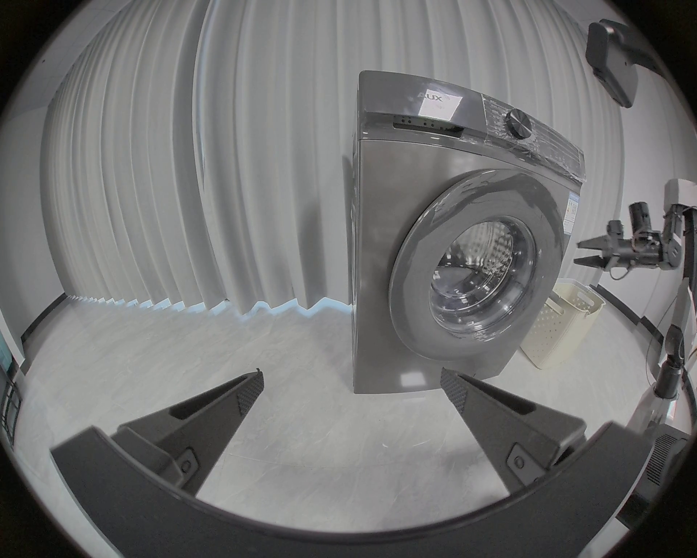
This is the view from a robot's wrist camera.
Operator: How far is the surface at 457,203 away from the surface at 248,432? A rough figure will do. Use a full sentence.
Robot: As the crow flies, the surface at 457,203 to the surface at 248,432 is 33 in.
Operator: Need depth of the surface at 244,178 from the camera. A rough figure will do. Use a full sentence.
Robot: The depth of the surface at 244,178 is 28 in.
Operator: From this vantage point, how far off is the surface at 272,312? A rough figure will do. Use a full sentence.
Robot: The estimated depth of the surface at 272,312 from the camera is 40 in.
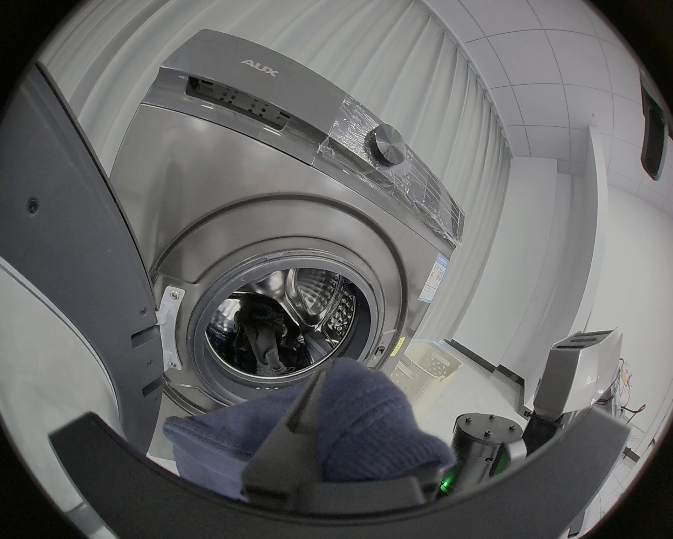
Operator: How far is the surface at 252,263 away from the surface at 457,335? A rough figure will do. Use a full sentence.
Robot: As the crow flies, the surface at 252,263 to the surface at 457,335 is 104 in.
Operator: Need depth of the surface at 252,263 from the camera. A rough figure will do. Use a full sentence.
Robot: The depth of the surface at 252,263 is 8 in.
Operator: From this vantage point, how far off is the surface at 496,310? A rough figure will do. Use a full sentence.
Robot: The estimated depth of the surface at 496,310 from the camera is 68 in.
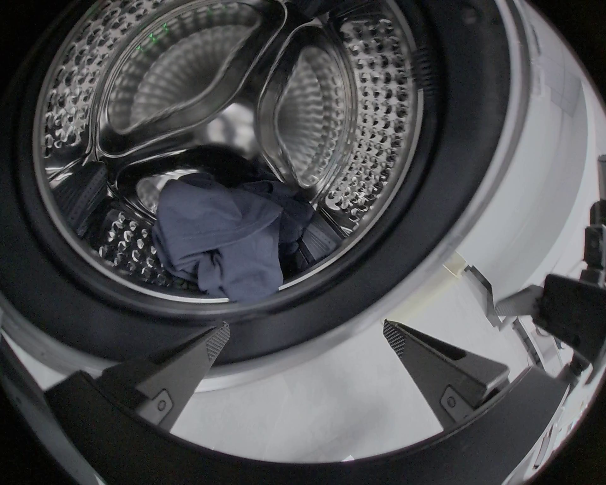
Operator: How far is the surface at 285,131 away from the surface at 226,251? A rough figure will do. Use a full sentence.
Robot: As the crow flies, the surface at 285,131 to the surface at 226,251 is 9 in.
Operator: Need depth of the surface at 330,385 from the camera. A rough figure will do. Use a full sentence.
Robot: The depth of the surface at 330,385 is 15 in.
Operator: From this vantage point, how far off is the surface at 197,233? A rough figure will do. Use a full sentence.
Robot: The estimated depth of the surface at 197,233 from the camera is 5 in.
